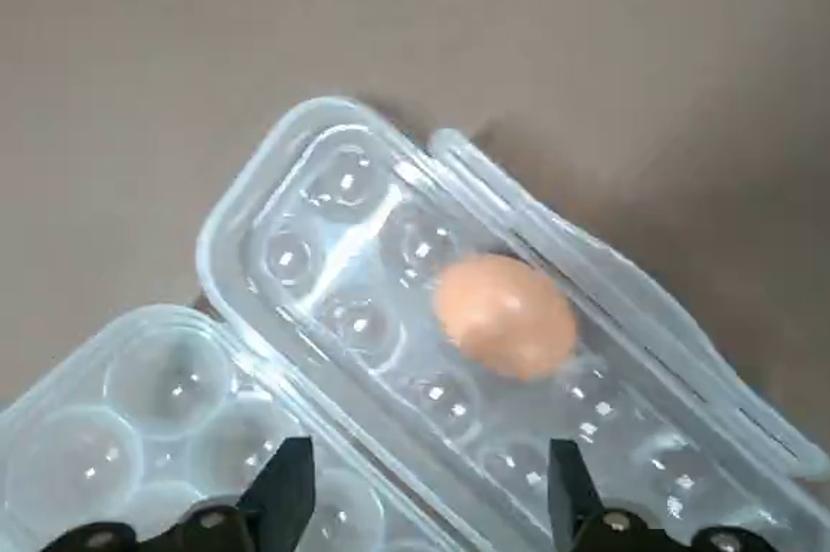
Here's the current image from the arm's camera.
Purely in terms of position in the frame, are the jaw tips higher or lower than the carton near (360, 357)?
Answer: The jaw tips are lower in the frame.
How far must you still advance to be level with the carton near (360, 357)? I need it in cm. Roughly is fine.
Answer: Around 10 cm to go.
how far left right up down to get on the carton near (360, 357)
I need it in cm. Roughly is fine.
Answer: 4 cm to the left and 0 cm up in the gripper's frame.
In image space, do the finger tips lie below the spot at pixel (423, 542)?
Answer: No.
